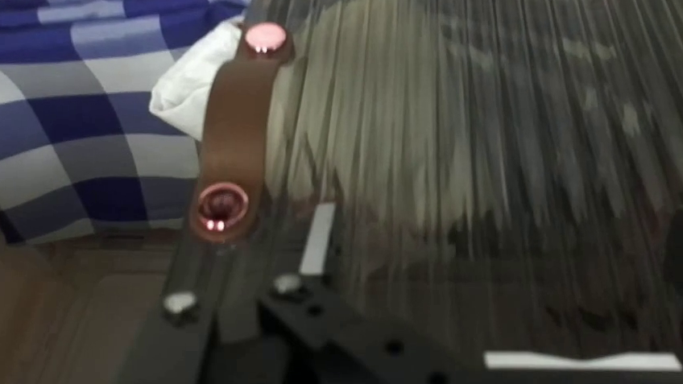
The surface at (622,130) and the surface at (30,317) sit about 0.438 meters from each other.
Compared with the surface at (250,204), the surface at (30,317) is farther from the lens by 0.283 meters.
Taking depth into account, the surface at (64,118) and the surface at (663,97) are 0.333 meters apart.
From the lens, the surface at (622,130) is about 0.194 meters away.
